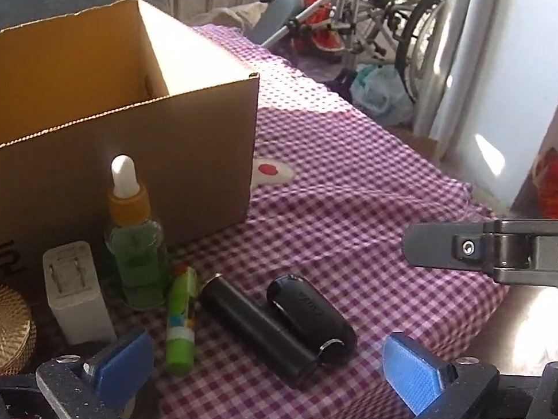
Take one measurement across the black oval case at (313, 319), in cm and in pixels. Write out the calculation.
Physical span ≈ 6.1 cm
Endpoints: (275, 279), (349, 358)
Span in pixels = sqrt((349 - 275)^2 + (358 - 279)^2) = 108 px
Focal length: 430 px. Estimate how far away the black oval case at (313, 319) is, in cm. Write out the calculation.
Depth = focal length * physical span / span in pixels = 430 * 6.1 / 108 = 24.3 cm
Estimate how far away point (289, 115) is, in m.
0.414
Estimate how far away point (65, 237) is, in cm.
21.7
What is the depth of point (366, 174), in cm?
35.3
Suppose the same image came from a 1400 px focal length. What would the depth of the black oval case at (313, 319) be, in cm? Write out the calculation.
Depth = focal length * physical span / span in pixels = 1400 * 6.1 / 108 = 79.1 cm
